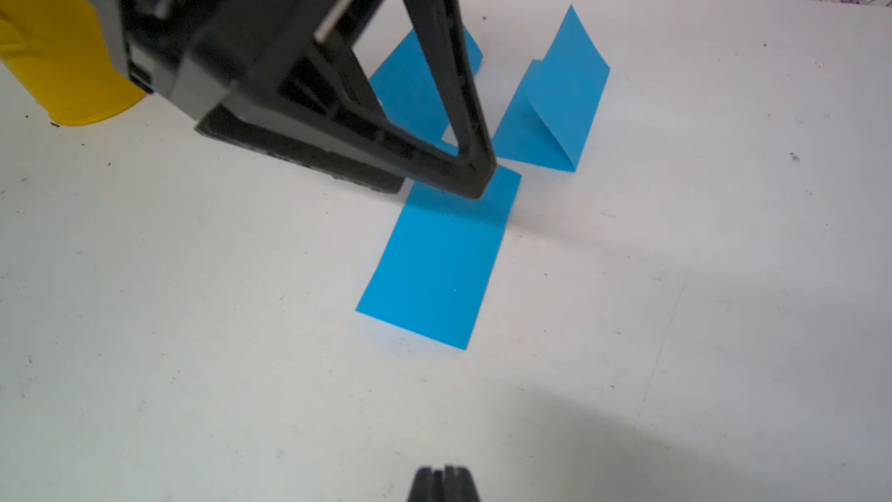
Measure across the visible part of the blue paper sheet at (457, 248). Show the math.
Actual span ≈ 6.4 cm
Opposite edges: (395, 226), (494, 262)
Span in pixels = √((494 - 395)² + (262 - 226)²) = 105 px
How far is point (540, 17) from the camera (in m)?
0.393
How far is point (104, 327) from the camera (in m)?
0.231
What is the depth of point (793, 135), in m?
0.276
